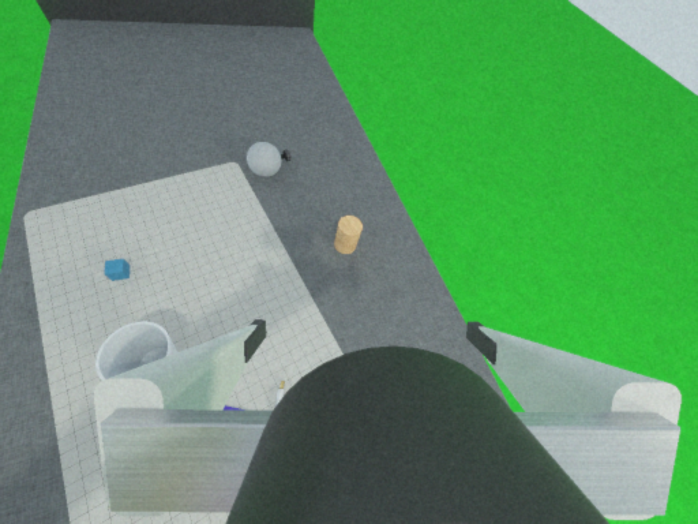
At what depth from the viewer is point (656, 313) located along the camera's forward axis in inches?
55.76

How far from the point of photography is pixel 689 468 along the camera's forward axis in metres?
1.077

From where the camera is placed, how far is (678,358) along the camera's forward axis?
1309 mm

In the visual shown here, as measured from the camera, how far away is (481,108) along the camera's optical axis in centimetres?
207.3

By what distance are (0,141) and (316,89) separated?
149.8 centimetres

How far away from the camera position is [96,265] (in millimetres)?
466

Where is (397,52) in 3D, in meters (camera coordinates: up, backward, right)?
(1.612, -2.270, 0.373)

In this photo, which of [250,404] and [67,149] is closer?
[250,404]

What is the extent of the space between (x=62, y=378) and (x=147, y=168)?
1.266ft

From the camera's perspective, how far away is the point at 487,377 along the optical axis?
484mm

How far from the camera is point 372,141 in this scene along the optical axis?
1.696 m

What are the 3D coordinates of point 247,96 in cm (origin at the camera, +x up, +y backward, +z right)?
(41.4, -73.7, -25.4)

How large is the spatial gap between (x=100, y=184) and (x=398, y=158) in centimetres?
140.7

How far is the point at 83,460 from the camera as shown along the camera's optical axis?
0.350 meters

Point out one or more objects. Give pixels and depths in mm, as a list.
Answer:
- cup (132, 348): 387 mm
- block (117, 269): 445 mm
- ball (263, 158): 563 mm
- cylinder (348, 234): 500 mm

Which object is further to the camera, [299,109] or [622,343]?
[622,343]

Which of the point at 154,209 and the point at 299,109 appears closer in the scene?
the point at 154,209

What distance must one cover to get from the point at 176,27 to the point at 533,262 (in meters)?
1.659
